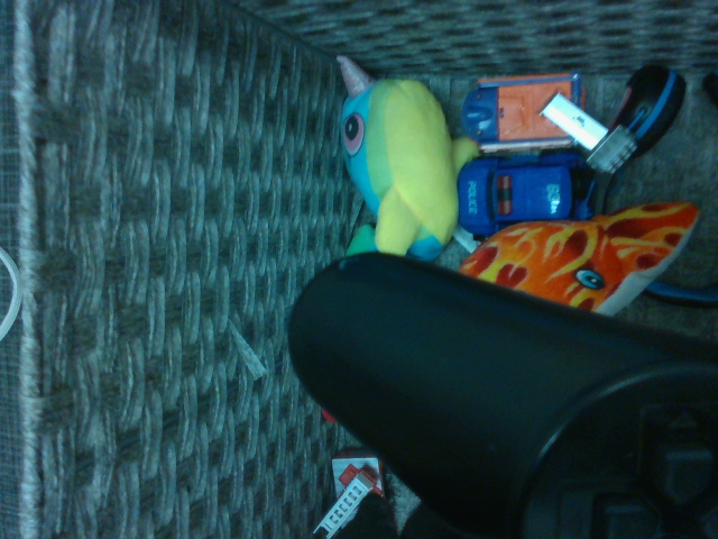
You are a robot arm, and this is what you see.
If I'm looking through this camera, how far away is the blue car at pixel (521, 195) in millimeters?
~508 mm
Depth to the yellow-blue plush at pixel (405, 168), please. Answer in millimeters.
~518 mm
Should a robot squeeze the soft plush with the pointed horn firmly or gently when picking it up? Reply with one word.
Gently
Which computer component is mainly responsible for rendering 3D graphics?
The graphics processor (GPU)
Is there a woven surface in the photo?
Yes, the basket's sides.
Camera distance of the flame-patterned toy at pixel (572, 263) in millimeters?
~463 mm
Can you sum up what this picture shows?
A woven basket holds plush toys, toy vehicles and other small items, with a large black rounded object in the foreground.
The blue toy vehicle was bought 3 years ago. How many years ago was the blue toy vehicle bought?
The blue toy vehicle was bought 3 years ago.
